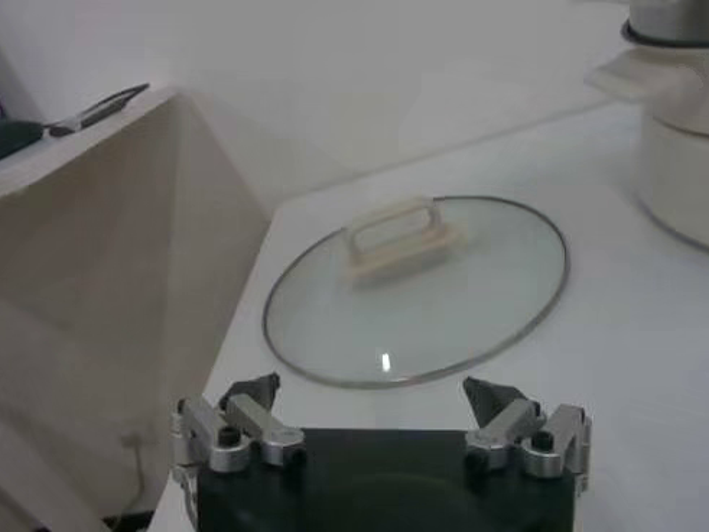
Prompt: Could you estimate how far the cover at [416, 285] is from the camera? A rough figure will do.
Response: Around 424 mm.

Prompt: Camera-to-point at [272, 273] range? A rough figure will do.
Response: Around 532 mm.

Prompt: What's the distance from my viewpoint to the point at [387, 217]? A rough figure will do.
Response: Around 417 mm.

